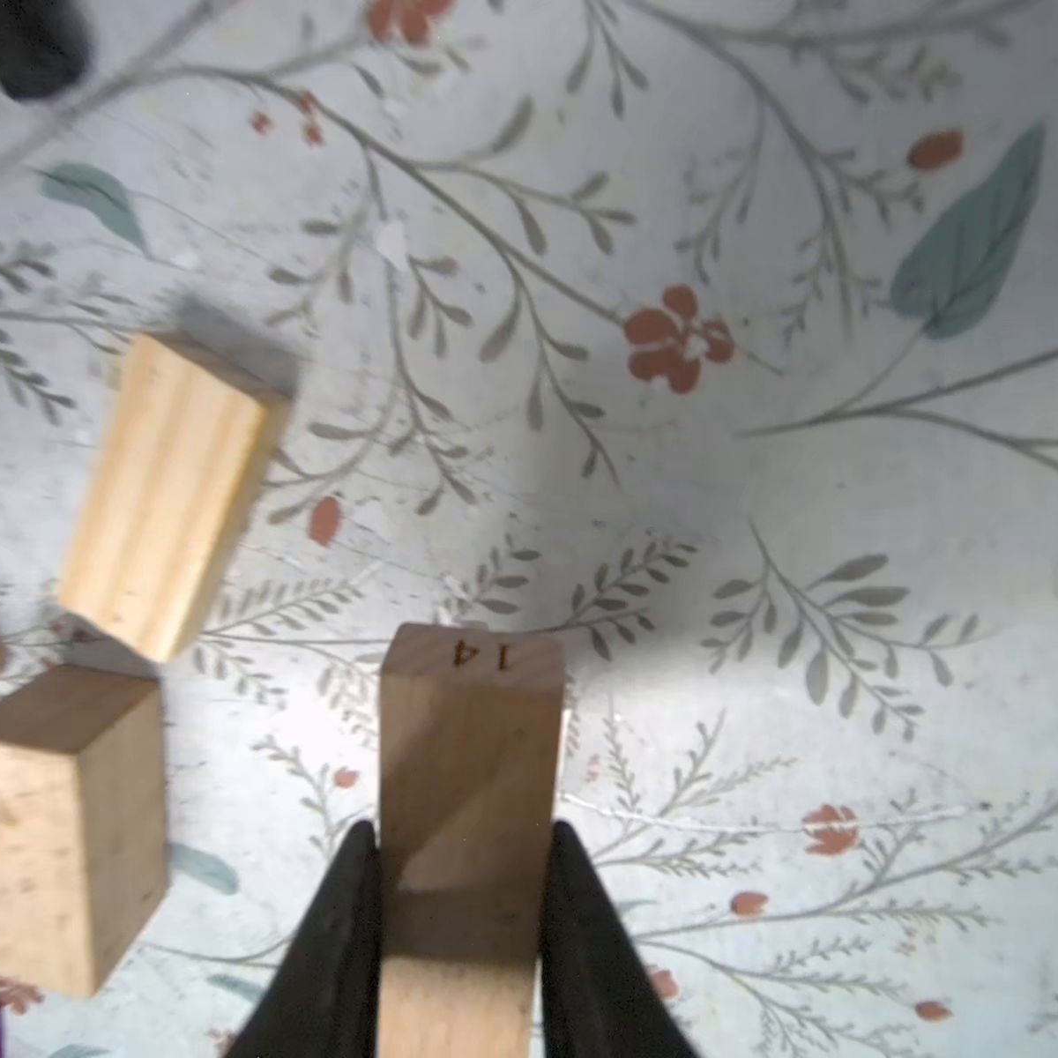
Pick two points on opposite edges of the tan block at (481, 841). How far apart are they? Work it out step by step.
Physical span ≈ 2.4 cm
Edge pixels: (381, 841), (550, 841)
Span in pixels = 550 - 381 = 169 px
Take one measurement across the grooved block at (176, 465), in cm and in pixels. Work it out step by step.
Physical span ≈ 6.1 cm
Edge pixels: (111, 634), (218, 359)
Span in pixels = sqrt((218 - 111)^2 + (634 - 359)^2) = 295 px
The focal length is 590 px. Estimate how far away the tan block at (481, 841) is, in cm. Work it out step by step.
Distance from the camera = focal length * physical span / span in pixels = 590 * 2.4 / 169 = 8.4 cm
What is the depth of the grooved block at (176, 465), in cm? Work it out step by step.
Distance from the camera = focal length * physical span / span in pixels = 590 * 6.1 / 295 = 12.2 cm
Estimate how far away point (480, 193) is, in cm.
11.2
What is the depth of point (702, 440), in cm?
11.6
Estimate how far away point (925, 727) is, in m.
0.121
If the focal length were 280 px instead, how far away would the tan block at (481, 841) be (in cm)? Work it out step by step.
Distance from the camera = focal length * physical span / span in pixels = 280 * 2.4 / 169 = 4.0 cm
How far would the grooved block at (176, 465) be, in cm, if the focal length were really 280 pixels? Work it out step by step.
Distance from the camera = focal length * physical span / span in pixels = 280 * 6.1 / 295 = 5.8 cm
